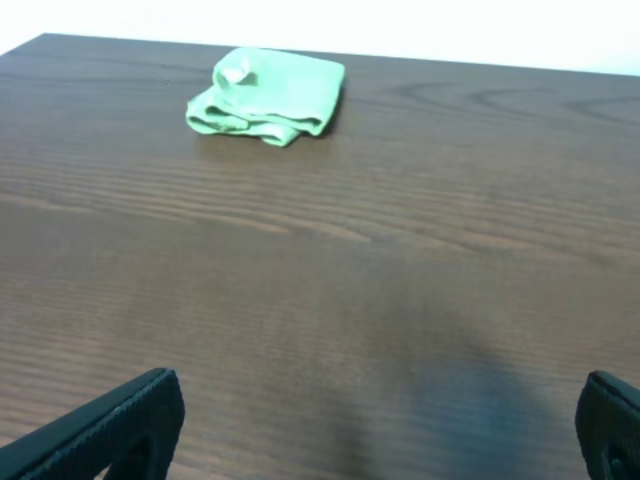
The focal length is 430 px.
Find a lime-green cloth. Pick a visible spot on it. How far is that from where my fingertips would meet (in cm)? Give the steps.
Where the fingertips would meet: at (372, 394), depth ~ 9.5 cm
Lime-green cloth: at (271, 98), depth ~ 42.4 cm
Ahead = object depth - fingertip depth = 42.4 - 9.5 = 32.9 cm
Right of the fingertips ~ -10.2 cm
Down from the fingertips ~ -17.4 cm
Distance = sqrt(ahead**2 + right**2 + down**2) = sqrt(32.9**2 + (-10.2)**2 + (-17.4)**2) = 38.6 cm
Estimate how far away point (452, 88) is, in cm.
51.3
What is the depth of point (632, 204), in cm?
36.6
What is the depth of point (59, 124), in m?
0.430
